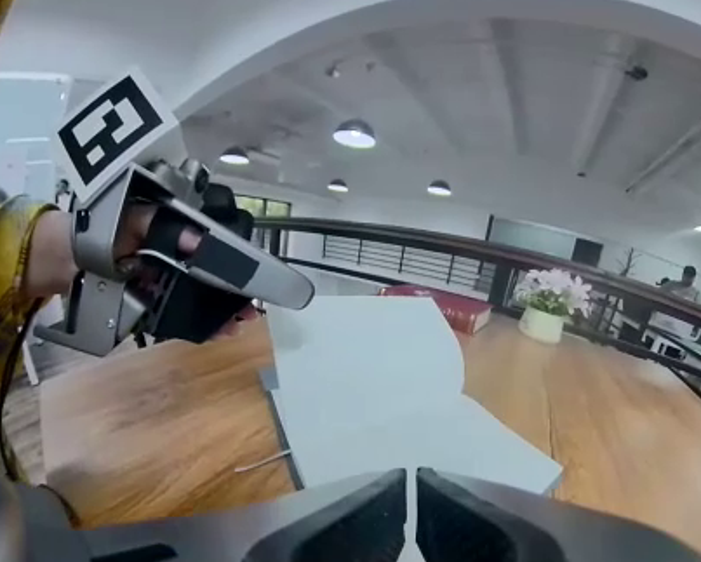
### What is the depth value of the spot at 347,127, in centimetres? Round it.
314

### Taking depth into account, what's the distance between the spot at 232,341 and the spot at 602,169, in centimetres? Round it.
601

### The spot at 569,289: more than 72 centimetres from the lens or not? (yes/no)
no

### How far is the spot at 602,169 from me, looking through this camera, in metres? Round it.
3.43

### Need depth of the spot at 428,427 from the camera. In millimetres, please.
213

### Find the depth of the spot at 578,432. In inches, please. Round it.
8

